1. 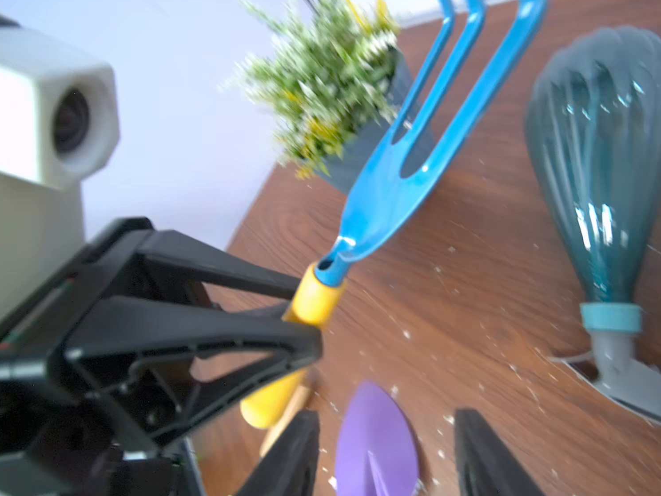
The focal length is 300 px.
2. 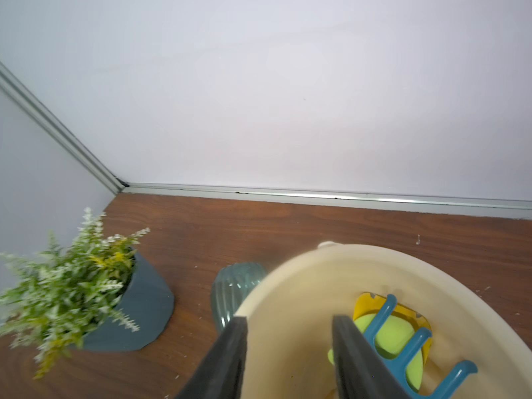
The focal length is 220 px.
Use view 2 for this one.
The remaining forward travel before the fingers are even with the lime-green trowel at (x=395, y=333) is 2 in.
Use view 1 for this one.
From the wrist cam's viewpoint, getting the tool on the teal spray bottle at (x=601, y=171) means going up.
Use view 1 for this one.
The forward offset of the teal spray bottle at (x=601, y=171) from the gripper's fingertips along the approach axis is 5 in.
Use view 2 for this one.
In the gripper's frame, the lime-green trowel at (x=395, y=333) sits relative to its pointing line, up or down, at 3 in down.
